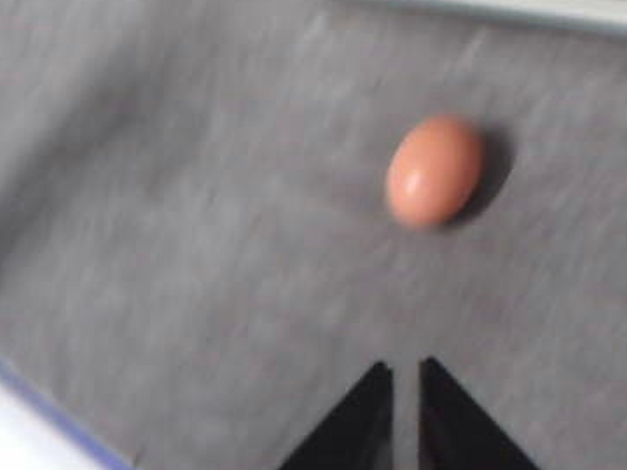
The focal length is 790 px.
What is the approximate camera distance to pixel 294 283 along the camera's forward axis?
42.8 centimetres

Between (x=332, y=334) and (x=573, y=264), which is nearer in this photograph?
(x=573, y=264)

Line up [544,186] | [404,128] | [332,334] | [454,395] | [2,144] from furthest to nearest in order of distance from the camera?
[2,144] → [404,128] → [332,334] → [544,186] → [454,395]

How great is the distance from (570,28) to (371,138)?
0.12 m

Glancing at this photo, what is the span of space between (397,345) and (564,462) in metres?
0.10

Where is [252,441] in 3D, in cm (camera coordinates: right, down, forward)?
(-2.9, 10.1, 39.8)

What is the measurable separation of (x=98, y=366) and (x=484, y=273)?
0.23m

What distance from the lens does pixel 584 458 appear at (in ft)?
1.02

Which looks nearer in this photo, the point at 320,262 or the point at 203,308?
the point at 320,262

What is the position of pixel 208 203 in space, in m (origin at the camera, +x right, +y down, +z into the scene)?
(-0.063, -0.019, 0.489)

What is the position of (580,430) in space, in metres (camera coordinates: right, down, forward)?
(0.109, 0.080, 0.317)

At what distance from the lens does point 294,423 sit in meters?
0.39

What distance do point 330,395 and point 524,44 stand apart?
0.704 ft

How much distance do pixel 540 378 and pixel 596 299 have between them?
0.04m

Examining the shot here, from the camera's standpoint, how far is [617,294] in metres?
0.33

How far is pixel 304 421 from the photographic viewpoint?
0.39 m

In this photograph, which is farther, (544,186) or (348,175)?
(348,175)

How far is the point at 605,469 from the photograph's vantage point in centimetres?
30.6

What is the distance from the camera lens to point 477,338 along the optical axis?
14.11 inches

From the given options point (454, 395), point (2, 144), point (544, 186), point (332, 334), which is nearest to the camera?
point (454, 395)

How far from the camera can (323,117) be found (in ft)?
1.55

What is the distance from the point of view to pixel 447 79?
43.8 centimetres

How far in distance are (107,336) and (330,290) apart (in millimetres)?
148
